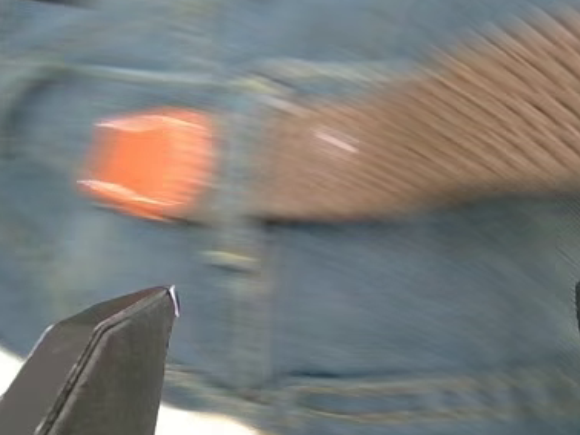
Question: The spot at (75, 330) closer than 12 centimetres to the lens? Answer yes or no.
Answer: yes

Question: what is distance of the spot at (69, 328) to the camera
Answer: 8 centimetres

Question: how far is the spot at (270, 420) from the spot at (75, 330) in real life
Answer: 11 centimetres

Question: Checking: how far is the spot at (353, 408) from my camera right now?
Answer: 16 centimetres

Question: Is the spot at (270, 420) more remote from the camera than the spot at (112, 429)? Answer yes or no.
Answer: yes

Question: Figure out whether the spot at (332, 391) or the spot at (200, 8) is nearer the camera.
Answer: the spot at (332, 391)

